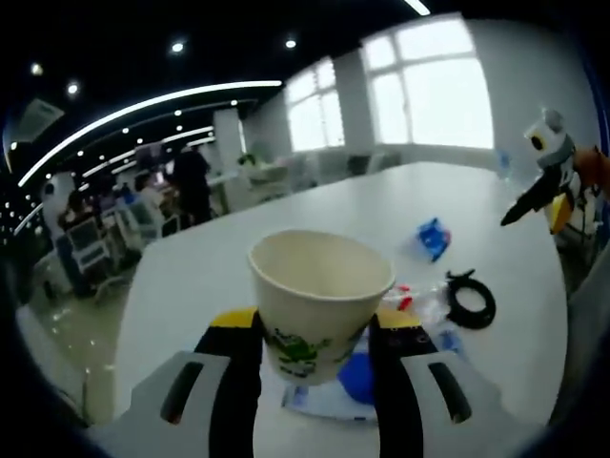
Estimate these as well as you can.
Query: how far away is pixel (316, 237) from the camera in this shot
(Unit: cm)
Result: 12.4
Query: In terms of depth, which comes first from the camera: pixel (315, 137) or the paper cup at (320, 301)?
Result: paper cup at (320, 301)
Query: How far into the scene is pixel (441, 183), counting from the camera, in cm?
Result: 95.1
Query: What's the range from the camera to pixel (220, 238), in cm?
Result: 65.3
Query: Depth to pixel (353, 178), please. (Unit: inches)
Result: 50.9
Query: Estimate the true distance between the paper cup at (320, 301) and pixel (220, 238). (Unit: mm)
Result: 671
